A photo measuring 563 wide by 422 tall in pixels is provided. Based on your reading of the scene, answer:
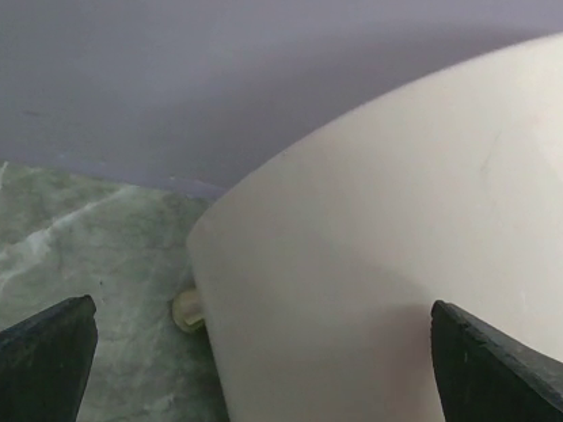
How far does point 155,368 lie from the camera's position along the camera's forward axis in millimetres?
307

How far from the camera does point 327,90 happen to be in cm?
28.3

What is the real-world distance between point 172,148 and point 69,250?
0.249 ft

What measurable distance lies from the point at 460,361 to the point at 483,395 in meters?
0.015

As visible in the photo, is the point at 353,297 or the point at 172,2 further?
the point at 172,2

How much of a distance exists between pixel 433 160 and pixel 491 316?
0.047 meters

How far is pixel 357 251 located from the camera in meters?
0.178

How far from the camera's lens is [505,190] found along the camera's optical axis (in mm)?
163

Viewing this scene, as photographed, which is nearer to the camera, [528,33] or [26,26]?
[26,26]

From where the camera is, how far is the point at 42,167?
312 millimetres

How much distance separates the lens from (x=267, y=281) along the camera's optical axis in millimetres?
201

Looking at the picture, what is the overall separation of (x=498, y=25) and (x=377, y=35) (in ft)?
0.169

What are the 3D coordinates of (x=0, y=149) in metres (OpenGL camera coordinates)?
(-0.143, 0.031, -0.299)

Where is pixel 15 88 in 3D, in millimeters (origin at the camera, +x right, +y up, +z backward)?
(-118, 54, -263)

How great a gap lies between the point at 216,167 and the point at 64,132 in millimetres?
84

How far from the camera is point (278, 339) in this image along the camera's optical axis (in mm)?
199

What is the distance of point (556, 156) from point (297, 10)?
0.120 metres

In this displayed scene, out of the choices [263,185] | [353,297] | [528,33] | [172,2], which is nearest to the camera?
[353,297]

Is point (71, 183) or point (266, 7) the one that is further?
point (71, 183)

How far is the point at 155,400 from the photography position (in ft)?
0.987

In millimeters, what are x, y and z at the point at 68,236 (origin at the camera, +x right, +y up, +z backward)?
(-112, -14, -307)

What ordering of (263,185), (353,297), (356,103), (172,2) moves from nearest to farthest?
(353,297) → (263,185) → (172,2) → (356,103)

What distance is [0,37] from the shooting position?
0.235 metres
